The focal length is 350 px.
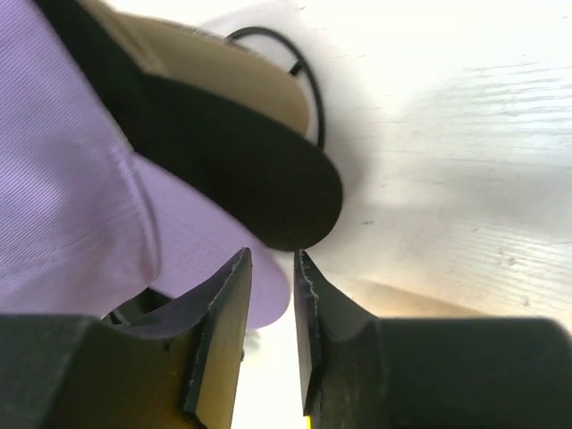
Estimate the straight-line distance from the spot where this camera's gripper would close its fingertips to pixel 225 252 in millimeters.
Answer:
51

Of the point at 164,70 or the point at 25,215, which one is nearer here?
the point at 25,215

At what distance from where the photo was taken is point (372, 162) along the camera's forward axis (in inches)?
8.55

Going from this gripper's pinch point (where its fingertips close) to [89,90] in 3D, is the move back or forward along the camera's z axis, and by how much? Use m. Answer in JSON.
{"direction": "back", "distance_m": 0.029}

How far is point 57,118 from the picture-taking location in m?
0.117

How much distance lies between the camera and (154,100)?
14.2 cm

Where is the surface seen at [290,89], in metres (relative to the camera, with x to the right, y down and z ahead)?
(0.002, -0.077, 0.207)

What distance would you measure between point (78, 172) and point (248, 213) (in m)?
0.088

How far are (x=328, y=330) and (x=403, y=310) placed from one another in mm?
179

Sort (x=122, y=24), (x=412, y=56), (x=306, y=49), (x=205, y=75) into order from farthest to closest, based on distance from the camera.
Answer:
(x=306, y=49) > (x=412, y=56) > (x=205, y=75) > (x=122, y=24)

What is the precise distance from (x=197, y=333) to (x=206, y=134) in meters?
0.113

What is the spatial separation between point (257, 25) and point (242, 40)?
0.76 inches

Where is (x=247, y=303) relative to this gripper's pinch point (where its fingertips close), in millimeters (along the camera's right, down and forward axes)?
(-10, 19, -1)

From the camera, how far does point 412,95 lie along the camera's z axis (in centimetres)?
19.0

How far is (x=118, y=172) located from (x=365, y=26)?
0.156 meters

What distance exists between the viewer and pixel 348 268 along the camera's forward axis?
0.252 m

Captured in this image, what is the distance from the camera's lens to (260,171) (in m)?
0.182

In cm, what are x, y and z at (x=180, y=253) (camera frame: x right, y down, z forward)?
(-5.7, 1.8, 18.7)

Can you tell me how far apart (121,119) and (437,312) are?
0.200 metres

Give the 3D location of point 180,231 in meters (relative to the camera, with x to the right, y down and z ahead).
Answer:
(-0.053, 0.006, 0.176)

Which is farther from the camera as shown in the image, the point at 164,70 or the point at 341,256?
the point at 341,256

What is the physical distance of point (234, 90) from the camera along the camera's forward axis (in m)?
0.173

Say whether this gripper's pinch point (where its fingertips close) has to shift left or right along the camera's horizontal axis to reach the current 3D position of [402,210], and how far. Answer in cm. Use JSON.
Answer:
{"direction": "right", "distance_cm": 7.7}

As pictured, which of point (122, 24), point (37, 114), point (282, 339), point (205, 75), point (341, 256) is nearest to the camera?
point (37, 114)

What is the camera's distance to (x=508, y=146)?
6.54 inches

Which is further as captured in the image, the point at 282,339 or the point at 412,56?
the point at 282,339

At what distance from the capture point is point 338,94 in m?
0.221
